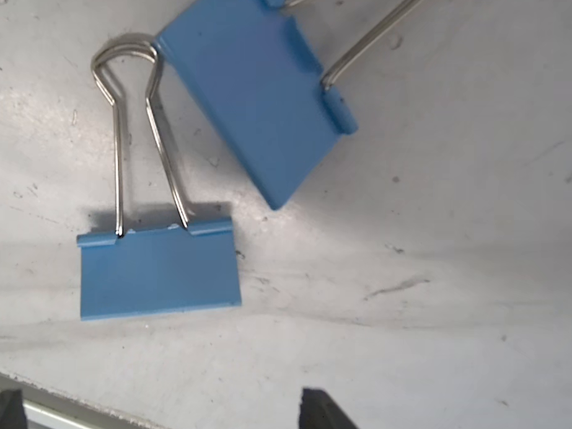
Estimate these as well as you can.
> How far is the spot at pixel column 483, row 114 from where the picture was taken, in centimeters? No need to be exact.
13 cm
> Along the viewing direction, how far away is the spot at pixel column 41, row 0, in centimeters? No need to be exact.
10 cm
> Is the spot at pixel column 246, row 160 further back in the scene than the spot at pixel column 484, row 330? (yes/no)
no
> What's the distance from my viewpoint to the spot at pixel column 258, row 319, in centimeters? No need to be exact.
15 cm
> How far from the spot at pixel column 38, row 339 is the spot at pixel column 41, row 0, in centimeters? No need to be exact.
12 cm
